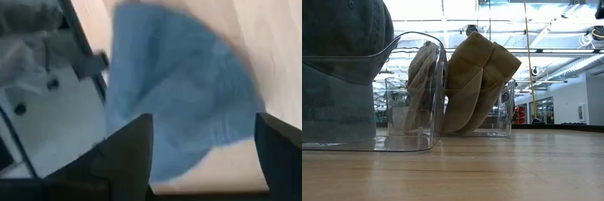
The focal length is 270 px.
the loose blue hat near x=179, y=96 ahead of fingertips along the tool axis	14 cm
